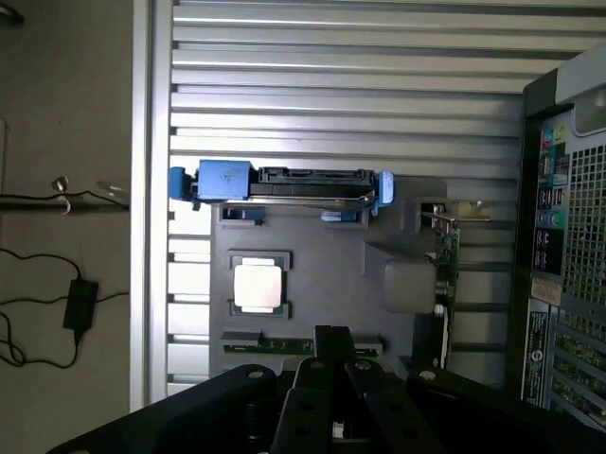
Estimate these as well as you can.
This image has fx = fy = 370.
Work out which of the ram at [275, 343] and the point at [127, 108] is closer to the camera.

ram at [275, 343]

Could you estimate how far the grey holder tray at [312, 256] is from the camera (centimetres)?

34.6

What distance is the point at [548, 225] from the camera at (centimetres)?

30.9

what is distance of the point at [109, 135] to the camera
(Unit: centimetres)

120.1

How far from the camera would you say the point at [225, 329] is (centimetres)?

34.9

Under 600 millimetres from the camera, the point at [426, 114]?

yes

